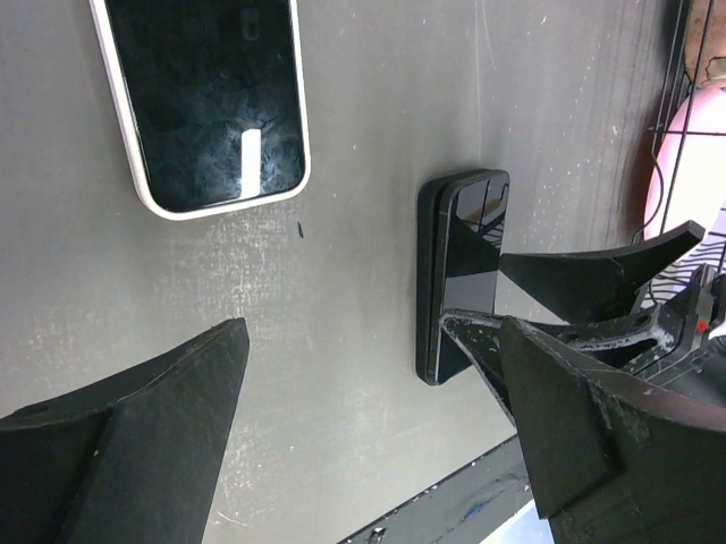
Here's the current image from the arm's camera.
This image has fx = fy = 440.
3D distance between the white-rimmed phone at <210, 102> and the point at <394, 393> (centimeters): 22.4
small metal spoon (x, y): Small metal spoon not found
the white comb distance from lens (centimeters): Not visible
camera range to the point at <378, 302> (centimeters): 28.0
